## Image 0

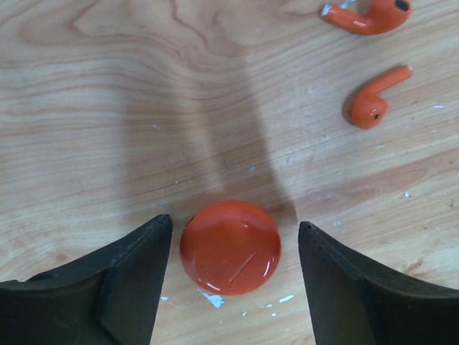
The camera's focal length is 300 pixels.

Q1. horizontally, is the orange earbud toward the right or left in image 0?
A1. right

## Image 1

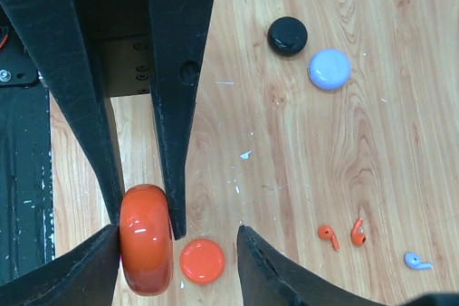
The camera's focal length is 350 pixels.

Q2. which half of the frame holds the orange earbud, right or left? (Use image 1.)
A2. right

